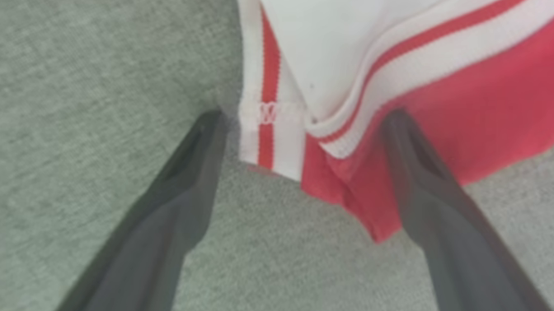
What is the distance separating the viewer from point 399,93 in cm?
9.4

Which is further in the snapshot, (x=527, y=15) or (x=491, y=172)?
(x=491, y=172)

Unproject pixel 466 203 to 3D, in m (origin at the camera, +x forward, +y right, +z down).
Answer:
(0.072, 0.035, 0.009)

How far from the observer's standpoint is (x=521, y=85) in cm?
9.3

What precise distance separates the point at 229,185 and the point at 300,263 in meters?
0.03

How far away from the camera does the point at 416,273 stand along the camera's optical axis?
0.12 meters

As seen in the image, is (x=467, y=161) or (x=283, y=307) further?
(x=283, y=307)

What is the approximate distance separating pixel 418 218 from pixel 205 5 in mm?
61

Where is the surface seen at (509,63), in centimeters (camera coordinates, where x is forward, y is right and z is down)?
(9.1, 5.7, -2.2)

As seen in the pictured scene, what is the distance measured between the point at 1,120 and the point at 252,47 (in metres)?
0.06

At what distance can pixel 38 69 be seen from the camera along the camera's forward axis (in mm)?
88

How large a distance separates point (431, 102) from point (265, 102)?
4.1cm

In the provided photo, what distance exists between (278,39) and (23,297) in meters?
0.10

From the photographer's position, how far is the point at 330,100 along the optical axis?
0.09 metres

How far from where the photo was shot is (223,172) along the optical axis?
0.334 ft

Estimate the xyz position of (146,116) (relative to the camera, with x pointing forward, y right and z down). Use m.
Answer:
(0.093, -0.029, -0.009)

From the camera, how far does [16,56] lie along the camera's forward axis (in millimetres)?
87

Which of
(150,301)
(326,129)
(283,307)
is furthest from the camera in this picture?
(283,307)

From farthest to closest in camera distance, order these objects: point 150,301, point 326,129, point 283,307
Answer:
point 283,307 → point 326,129 → point 150,301

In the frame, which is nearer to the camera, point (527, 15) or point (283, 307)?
point (527, 15)

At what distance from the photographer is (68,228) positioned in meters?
0.11

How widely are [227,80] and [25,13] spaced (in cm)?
4.2

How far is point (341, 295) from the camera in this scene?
0.411 feet
